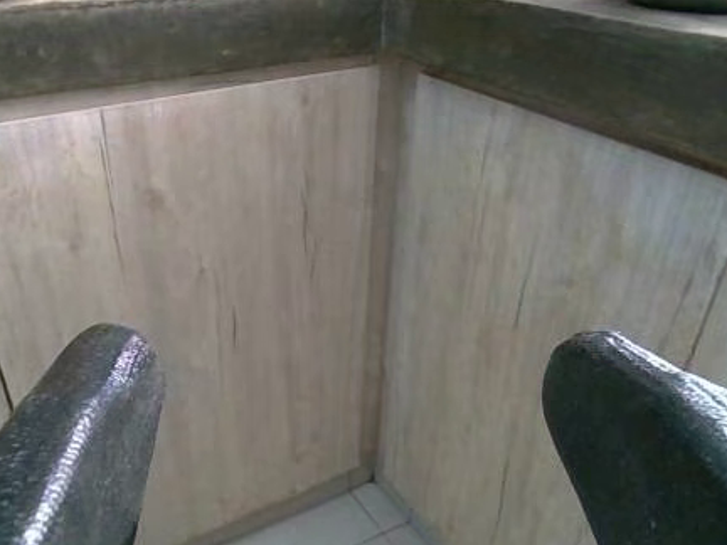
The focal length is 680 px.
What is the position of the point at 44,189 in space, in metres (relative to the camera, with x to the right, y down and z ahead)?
(-0.306, -0.080, 0.632)

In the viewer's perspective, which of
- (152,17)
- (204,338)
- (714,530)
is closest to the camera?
(714,530)

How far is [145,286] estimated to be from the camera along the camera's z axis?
0.74 metres

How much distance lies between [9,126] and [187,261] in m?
0.24

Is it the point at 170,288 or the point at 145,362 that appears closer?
the point at 145,362

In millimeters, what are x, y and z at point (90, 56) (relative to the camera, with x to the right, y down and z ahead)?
(-248, -196, 605)

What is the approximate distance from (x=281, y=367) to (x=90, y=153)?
0.39 meters

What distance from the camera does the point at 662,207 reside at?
0.56m

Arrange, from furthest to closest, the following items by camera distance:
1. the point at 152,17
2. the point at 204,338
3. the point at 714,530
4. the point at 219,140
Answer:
the point at 204,338
the point at 219,140
the point at 152,17
the point at 714,530

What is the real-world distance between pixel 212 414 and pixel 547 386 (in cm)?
83.0

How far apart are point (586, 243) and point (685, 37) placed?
0.635ft

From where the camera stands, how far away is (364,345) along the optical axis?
3.223 feet

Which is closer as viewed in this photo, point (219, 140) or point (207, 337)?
point (219, 140)

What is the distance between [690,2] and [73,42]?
509 millimetres

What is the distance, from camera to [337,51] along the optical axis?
745mm

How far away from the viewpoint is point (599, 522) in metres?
0.09

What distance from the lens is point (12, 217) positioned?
0.63m

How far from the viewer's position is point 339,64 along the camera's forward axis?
0.75m

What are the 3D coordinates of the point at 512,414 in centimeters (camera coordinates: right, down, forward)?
(16.6, 16.1, 78.8)

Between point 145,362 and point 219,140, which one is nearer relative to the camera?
point 145,362

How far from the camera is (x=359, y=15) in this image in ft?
2.43

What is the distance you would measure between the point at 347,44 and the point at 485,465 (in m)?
0.53

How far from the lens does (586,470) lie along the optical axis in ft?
0.31
